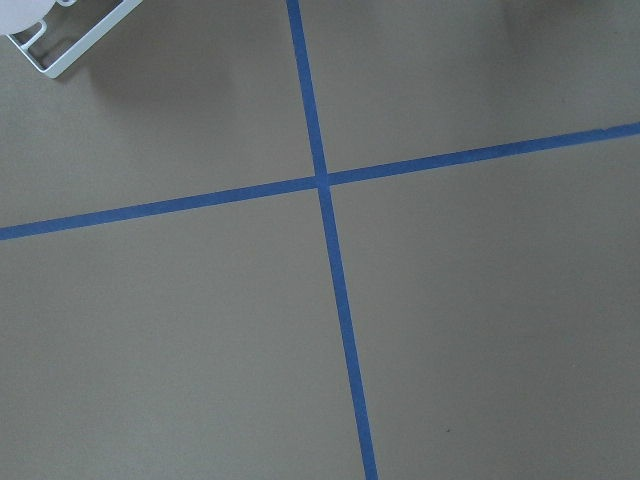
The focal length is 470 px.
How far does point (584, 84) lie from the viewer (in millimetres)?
376

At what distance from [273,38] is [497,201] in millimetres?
224

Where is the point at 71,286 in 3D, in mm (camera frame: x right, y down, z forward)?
(-202, 36, 378)

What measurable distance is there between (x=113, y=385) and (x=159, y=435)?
0.055 m

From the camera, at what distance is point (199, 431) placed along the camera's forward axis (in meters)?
0.378

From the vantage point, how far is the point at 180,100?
0.377 meters

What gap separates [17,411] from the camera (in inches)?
14.90

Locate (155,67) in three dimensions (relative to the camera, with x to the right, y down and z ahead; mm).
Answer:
(-134, -142, 377)

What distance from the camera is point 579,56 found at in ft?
1.233

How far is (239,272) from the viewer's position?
0.377 m

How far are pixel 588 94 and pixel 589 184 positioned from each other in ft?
0.239

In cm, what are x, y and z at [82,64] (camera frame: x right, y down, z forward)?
(-19.3, -14.5, 37.7)

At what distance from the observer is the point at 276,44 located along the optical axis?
37.7 cm

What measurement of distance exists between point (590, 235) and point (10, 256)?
0.472m

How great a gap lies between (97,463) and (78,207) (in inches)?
8.25

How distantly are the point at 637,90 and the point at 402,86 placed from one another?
191mm

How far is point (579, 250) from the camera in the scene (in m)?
0.377

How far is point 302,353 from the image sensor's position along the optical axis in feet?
1.239
